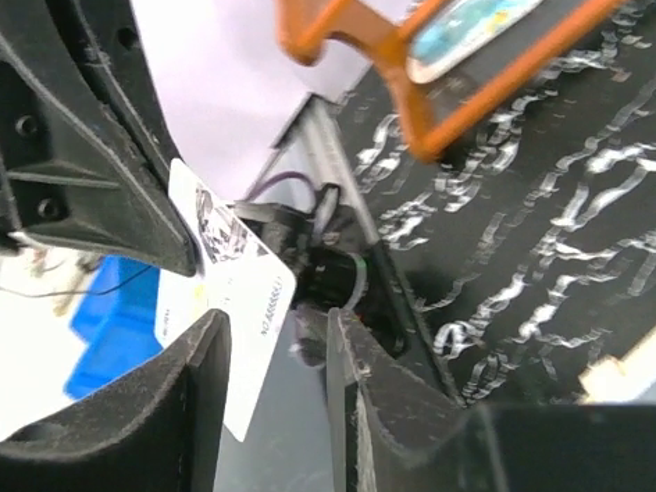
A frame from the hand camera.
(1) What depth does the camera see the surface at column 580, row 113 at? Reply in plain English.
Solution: 443 mm.
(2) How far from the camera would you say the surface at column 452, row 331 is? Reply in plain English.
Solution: Looks like 475 mm.
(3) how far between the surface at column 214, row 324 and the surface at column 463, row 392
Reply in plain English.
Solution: I'd say 349 mm.
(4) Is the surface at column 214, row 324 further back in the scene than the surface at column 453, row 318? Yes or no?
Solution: no
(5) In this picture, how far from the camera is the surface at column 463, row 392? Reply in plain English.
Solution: 447 mm.
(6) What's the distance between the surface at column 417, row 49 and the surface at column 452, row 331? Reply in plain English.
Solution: Just about 285 mm.
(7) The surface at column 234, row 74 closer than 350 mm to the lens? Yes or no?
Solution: no
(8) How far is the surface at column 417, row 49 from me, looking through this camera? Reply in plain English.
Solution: That's 593 mm.
